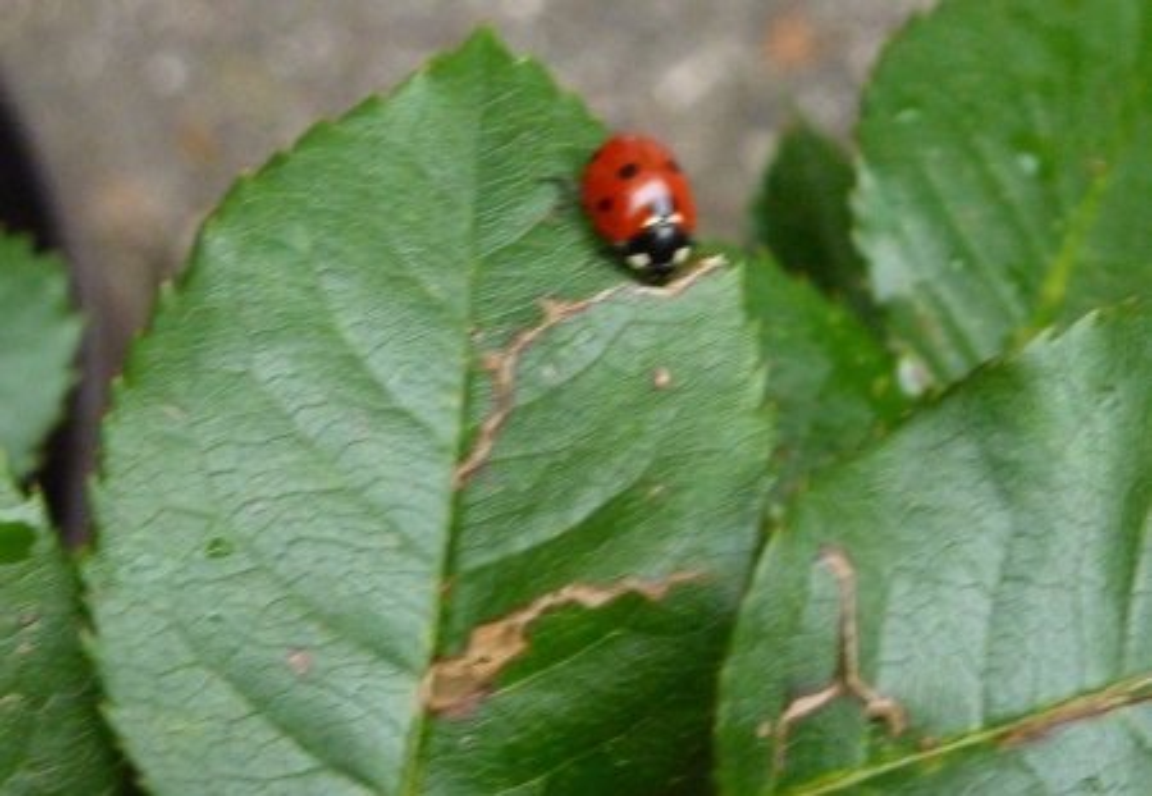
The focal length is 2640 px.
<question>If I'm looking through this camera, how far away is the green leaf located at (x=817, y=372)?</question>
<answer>139 millimetres</answer>
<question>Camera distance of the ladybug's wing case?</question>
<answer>132 millimetres</answer>
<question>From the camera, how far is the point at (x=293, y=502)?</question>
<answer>112 millimetres</answer>
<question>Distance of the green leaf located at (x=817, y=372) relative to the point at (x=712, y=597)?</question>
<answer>27 millimetres</answer>
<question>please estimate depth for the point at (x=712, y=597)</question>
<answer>114 millimetres</answer>
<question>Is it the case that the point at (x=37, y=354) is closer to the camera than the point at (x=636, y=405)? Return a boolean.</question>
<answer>false</answer>
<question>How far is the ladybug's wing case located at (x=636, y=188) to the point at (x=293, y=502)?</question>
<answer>29 millimetres</answer>
